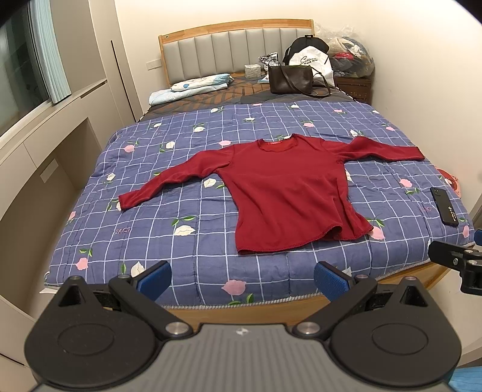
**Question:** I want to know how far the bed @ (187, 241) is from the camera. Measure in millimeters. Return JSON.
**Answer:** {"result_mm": 550}

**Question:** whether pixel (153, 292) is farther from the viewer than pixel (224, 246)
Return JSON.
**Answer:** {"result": false}

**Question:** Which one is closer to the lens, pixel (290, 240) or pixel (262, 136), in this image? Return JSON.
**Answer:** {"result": "pixel (290, 240)"}

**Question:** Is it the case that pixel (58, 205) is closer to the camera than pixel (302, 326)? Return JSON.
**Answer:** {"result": false}

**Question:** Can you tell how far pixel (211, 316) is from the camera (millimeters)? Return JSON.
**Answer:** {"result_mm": 509}

